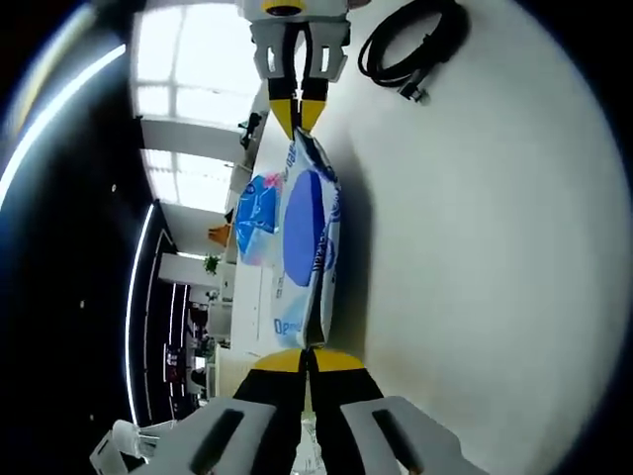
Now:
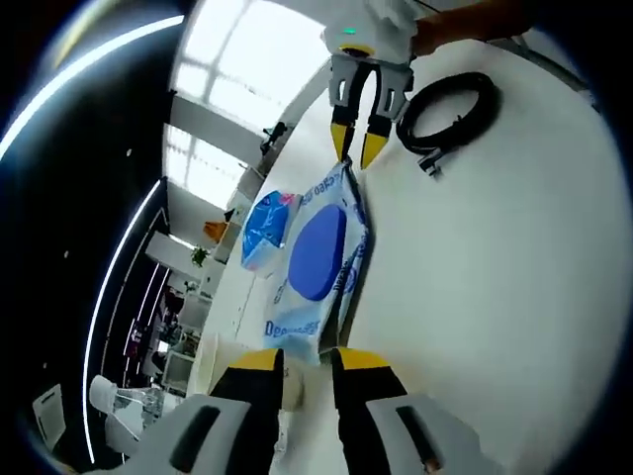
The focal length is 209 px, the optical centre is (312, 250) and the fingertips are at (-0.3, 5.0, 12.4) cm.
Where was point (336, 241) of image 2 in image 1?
[313, 210]
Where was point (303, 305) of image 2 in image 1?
[300, 293]
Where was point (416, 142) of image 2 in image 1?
[387, 74]
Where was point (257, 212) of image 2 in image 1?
[243, 203]
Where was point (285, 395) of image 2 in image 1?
[307, 398]
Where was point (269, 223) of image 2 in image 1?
[257, 210]
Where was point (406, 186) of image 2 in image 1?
[390, 123]
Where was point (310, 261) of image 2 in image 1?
[297, 241]
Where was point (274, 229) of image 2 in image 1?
[264, 215]
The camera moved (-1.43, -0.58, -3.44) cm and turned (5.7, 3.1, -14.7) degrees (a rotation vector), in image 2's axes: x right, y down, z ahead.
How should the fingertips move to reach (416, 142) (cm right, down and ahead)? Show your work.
Match in image 1: (387, 74)
Lens distortion: too large to triangulate
Depth by eye ≈ 15.6 cm
Right of the camera ≈ 9.7 cm
Down from the camera ≈ -10.0 cm
Offset = (right, down, depth) − fingertips = (9.7, -10.0, 15.6) − (-0.3, 5.0, 12.4) = (10.0, -15.0, 3.2) cm
If I closed now, would that point be between the fingertips? no
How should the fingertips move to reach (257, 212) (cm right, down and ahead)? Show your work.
Match in image 1: (243, 203)
Lens distortion: too large to triangulate
Depth by eye ≈ 34.9 cm
Right of the camera ≈ -9.4 cm
Down from the camera ≈ -6.6 cm
Offset = (right, down, depth) − fingertips = (-9.4, -6.6, 34.9) − (-0.3, 5.0, 12.4) = (-9.1, -11.6, 22.5) cm
If I closed now, would that point be between the fingertips? no
